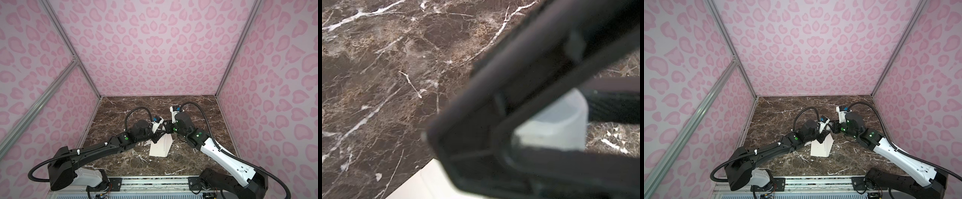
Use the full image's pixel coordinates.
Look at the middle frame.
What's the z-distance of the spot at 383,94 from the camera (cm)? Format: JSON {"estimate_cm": 36.4}
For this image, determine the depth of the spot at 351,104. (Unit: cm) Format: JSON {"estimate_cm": 35.5}
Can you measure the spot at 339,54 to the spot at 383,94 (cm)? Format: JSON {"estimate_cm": 9.3}
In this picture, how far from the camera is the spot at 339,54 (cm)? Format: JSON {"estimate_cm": 39.6}
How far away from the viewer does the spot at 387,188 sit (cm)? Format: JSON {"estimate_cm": 30.2}
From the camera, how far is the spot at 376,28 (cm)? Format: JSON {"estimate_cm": 42.6}
